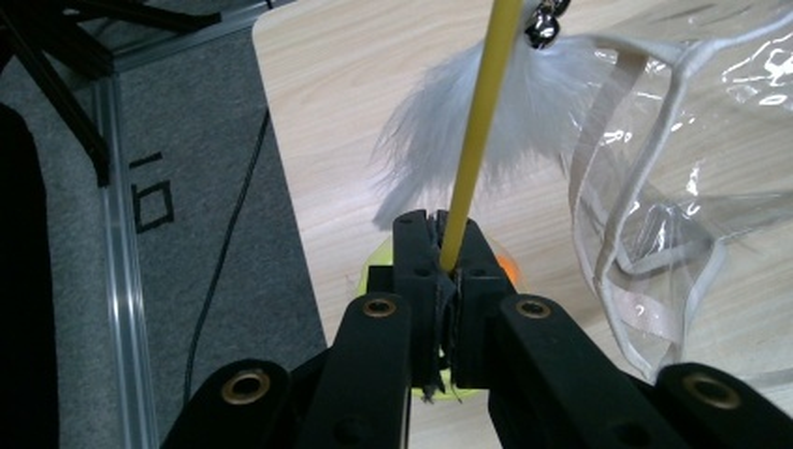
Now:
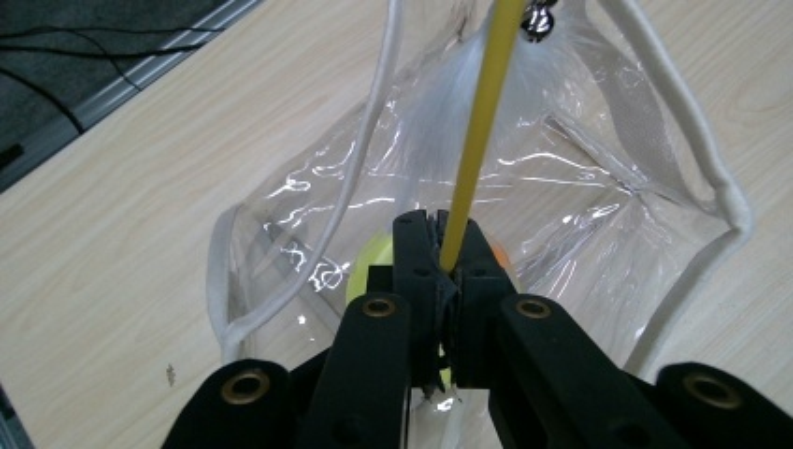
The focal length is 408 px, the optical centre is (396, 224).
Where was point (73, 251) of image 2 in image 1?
[360, 55]
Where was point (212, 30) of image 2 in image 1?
out of view
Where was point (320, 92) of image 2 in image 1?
out of view
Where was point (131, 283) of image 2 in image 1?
[403, 94]
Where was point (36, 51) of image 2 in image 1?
out of view
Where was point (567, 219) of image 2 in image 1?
out of view
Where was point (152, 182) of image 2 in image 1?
[443, 20]
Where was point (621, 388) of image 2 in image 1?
on the gripper
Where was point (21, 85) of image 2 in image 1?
out of view
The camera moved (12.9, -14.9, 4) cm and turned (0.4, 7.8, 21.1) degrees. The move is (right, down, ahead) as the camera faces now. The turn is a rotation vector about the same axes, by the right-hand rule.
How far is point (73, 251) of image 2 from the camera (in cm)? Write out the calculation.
Match in image 1: (360, 55)
Lens distortion: small
With the camera's turn undone = (360, 55) rotated by (-0.4, -7.8, -21.1) degrees = (244, 88)
Shift in x = 244 - 73 = 171 px
Pixels from centre = 244 - 396 = -152 px
Depth = (focal length * move right - pixels from centre * move ahead) / shift = (408 * 12.9 - (-152) * 4) / 171 = (5263.2 - (-608)) / 171 = 5871.2 / 171 = 34.3 cm
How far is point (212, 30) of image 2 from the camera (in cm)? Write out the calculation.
Match in image 1: out of view, so can't triangulate
Depth ≈ 110.1 cm
